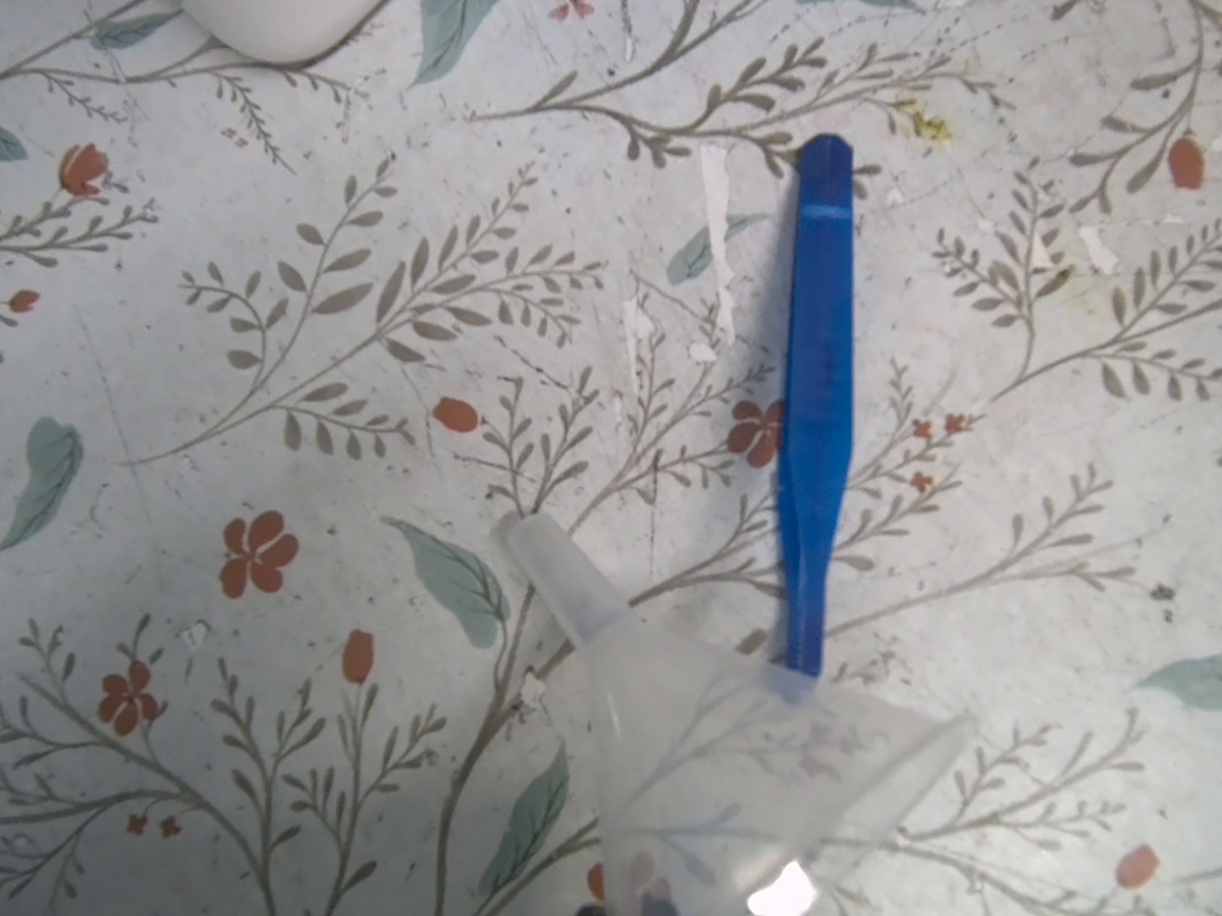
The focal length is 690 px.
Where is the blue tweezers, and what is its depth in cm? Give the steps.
Location: (815, 455)
Edge pixels: (801, 673), (835, 136)
Size in pixels = √((835 - 801)² + (673 - 136)²) = 538 px
Real size ≈ 10.4 cm
Distance from the camera = focal length · real size / size in pixels = 690 · 10.4 / 538 = 13.3 cm
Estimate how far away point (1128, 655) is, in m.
0.129
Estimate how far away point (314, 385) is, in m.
0.144
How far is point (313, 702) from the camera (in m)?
0.135
